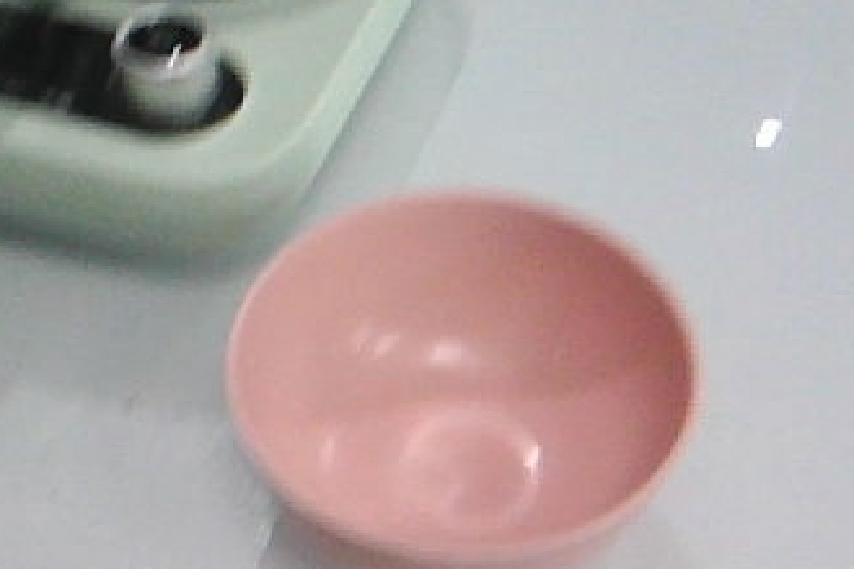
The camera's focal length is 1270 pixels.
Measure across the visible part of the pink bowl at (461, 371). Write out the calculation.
Physical size: about 13.3 cm
Edges: (229, 378), (694, 378)
Apparent size = 694 - 229 = 465 px
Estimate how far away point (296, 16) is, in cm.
46.5
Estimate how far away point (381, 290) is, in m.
0.403
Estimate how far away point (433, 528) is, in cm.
39.2
